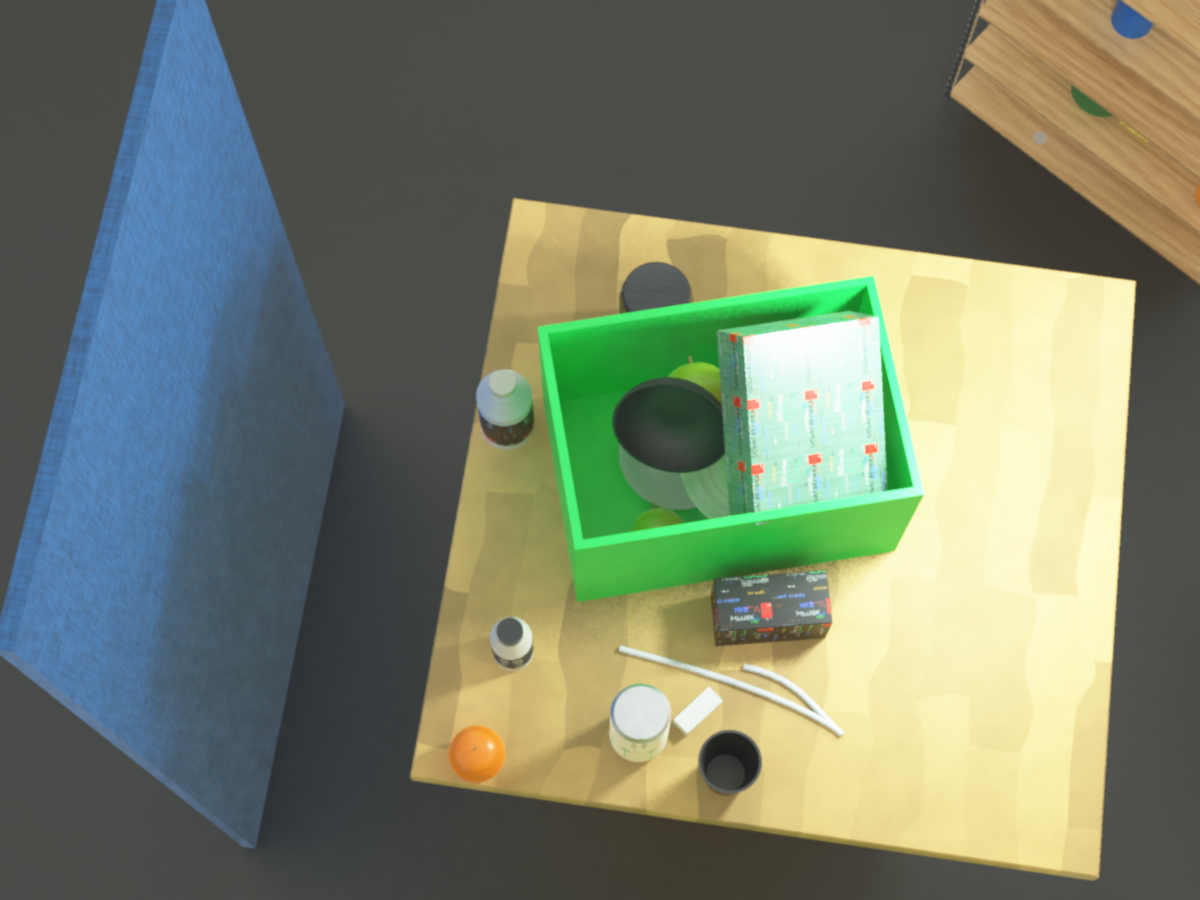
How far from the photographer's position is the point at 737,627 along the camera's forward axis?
7.215 feet

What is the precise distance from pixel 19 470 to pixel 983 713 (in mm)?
1775

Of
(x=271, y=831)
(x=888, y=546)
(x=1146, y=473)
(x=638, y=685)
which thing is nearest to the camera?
(x=638, y=685)

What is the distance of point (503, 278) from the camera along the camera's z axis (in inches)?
95.28

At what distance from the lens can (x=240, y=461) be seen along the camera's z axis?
260.5 cm

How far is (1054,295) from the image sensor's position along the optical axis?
7.920 ft

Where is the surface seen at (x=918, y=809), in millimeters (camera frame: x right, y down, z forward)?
(360, 406, 2207)

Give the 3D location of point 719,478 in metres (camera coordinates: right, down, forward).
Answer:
(0.139, 0.033, 2.272)

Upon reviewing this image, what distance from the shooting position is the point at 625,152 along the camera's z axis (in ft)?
11.412

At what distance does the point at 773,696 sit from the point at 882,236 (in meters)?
1.386

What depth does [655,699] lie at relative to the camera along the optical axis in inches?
83.62

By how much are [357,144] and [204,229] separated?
125.6 cm

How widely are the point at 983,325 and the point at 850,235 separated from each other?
105.0cm

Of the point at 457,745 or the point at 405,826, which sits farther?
the point at 405,826

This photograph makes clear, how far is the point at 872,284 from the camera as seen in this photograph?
217.8 centimetres

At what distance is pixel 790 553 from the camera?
7.340 ft

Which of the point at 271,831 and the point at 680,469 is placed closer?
the point at 680,469

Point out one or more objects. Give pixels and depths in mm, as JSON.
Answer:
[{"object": "bottle", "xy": [512, 644], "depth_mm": 2169}, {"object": "box", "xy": [802, 411], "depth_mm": 2093}]
